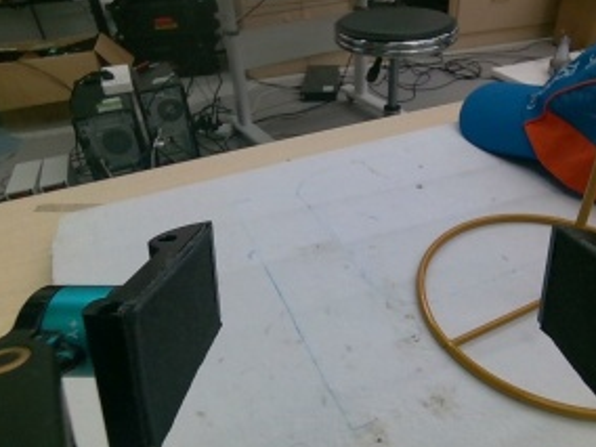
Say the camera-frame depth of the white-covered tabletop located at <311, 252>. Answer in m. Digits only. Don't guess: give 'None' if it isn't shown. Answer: 0.309
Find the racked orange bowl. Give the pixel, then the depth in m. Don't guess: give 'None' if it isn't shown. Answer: None
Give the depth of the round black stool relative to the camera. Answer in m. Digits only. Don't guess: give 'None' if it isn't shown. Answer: 1.103
